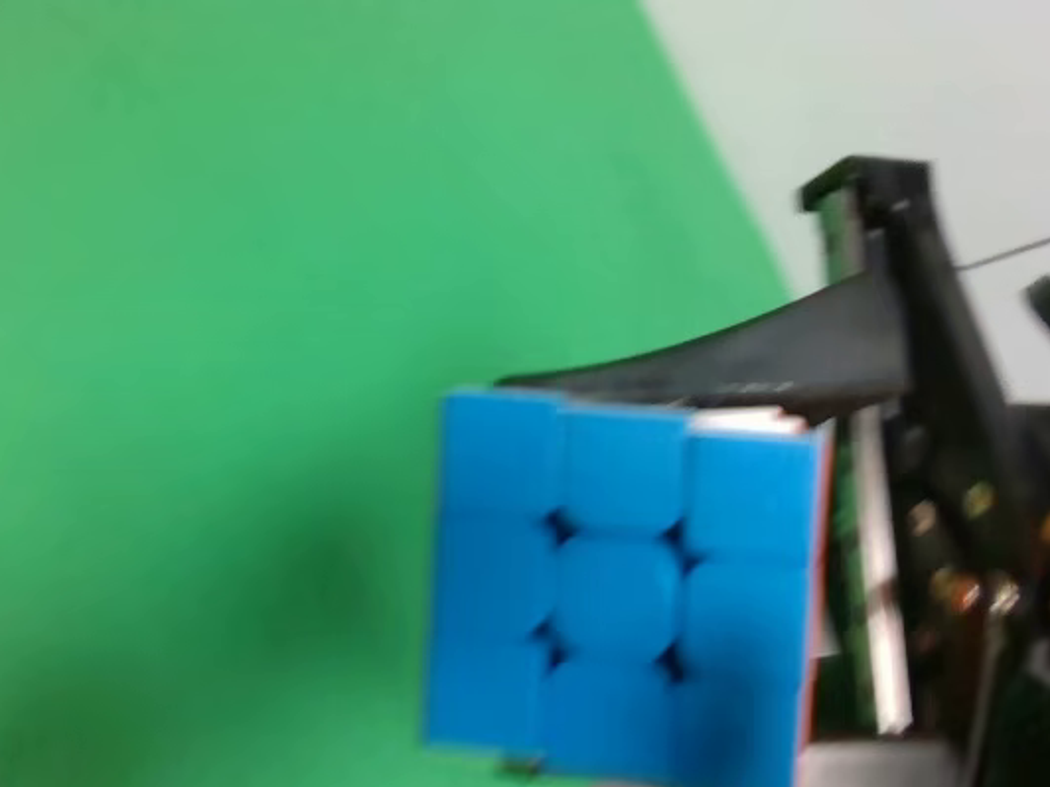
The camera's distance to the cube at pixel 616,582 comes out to 7.2 in.
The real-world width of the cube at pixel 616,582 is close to 0.7 in.
